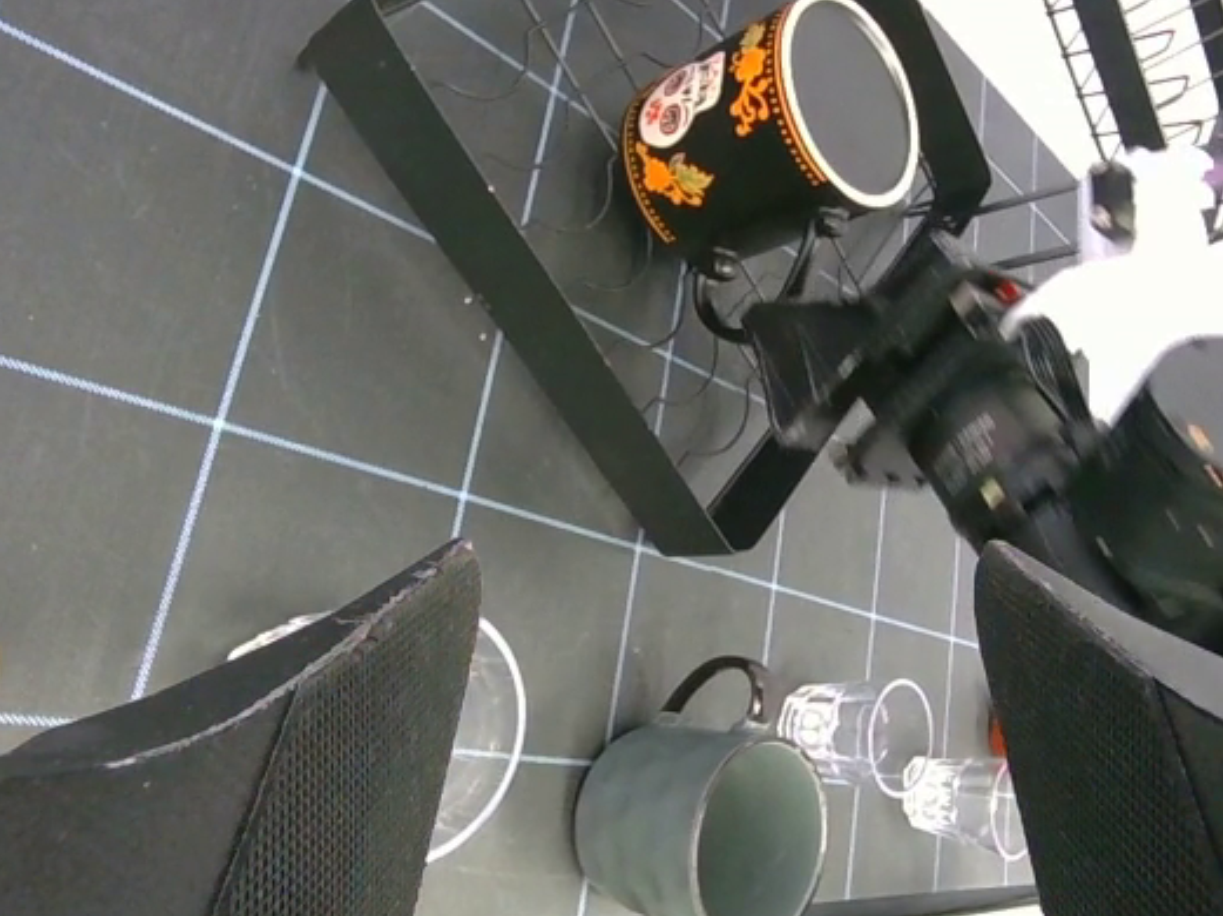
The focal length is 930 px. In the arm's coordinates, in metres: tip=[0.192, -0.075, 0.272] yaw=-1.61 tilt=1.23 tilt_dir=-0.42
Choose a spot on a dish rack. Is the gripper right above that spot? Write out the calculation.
Dish rack: at (475, 243)
Going straight down, the gripper lands at: (191, 596)
Gap right in the image ≈ 0.076 m
Gap up in the image ≈ 0.143 m
Image right, in the arm's axes = (cos(yaw), sin(yaw)) = (cos(-1.61), sin(-1.61)) = (-0.039, -0.999)
Image up, in the arm's axes = (-sin(yaw), cos(yaw)) = (0.999, -0.039)
Move = gap right × image right + gap up × image up = 0.076 × (-0.039, -0.999) + 0.143 × (0.999, -0.039) = (0.140, -0.082) m
New position = tip + move = (0.192, -0.075) + (0.140, -0.082) = (0.332, -0.157) m
Length of the move = √(0.140² + (-0.082)²) = 0.162 m
Lined up (within 0.02 m)? 0.162 ≥ 0.02, so no
